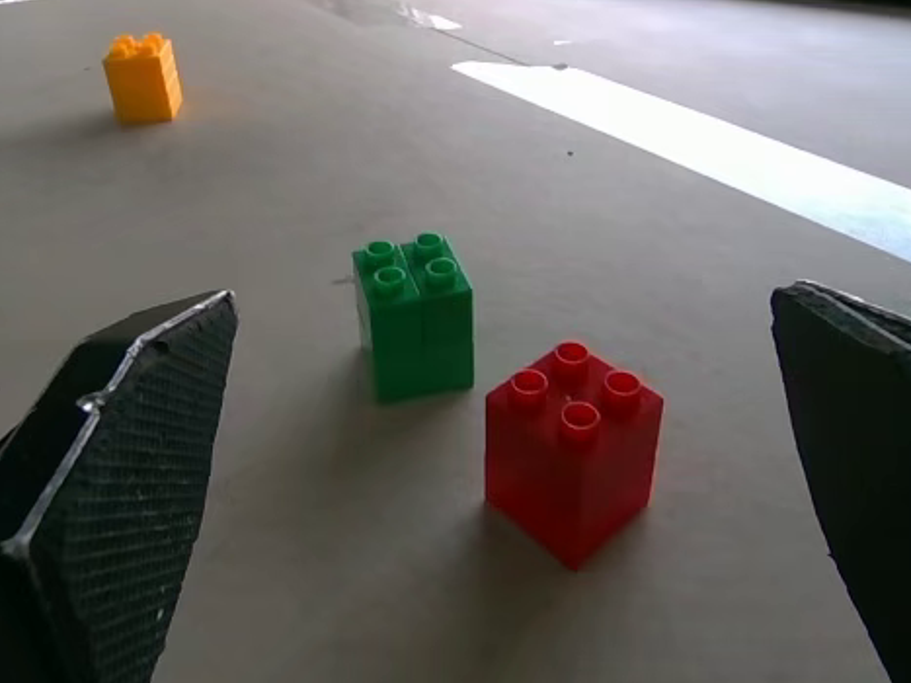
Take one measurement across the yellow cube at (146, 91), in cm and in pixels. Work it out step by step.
Real size ≈ 4.6 cm
Opposite edges: (134, 37), (153, 123)
Size in the image = √((153 − 134)² + (123 − 37)²) = 88 px
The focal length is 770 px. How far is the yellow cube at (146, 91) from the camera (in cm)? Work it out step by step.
Depth = focal length × real size / size in the image = 770 × 4.6 / 88 = 40.2 cm
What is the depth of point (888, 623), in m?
0.07
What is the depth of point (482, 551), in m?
0.19
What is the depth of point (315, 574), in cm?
18.3
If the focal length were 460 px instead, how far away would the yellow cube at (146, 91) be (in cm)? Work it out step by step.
Depth = focal length × real size / size in the image = 460 × 4.6 / 88 = 24.0 cm
